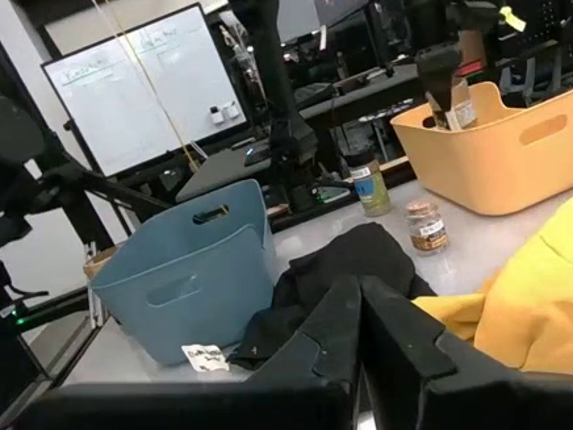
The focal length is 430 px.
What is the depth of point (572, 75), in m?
3.00
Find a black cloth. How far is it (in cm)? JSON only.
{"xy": [362, 253], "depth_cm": 45.8}
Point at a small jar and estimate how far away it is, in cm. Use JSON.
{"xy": [429, 237], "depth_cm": 49.7}
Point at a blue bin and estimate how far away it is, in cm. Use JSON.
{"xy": [184, 284], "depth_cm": 46.8}
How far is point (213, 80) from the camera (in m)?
3.10
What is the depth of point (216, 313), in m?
0.49
